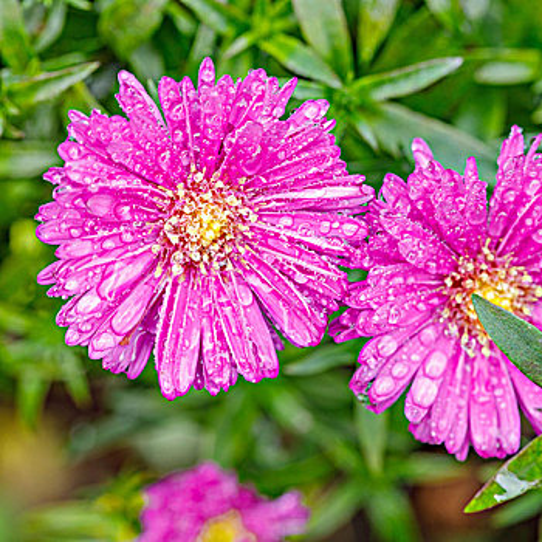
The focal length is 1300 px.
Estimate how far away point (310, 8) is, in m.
0.151
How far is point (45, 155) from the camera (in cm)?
16.5
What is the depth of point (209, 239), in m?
0.139
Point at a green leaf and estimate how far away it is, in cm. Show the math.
Pixel: (431, 130)
Edges: (358, 112), (494, 163)
Size in pixels = sqrt((494 - 358)^2 + (163 - 112)^2) = 145 px
Real size: about 1.7 cm
Depth = focal length * real size / size in pixels = 1300 * 1.7 / 145 = 15.2 cm
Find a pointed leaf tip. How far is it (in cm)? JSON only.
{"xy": [528, 347], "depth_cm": 12.8}
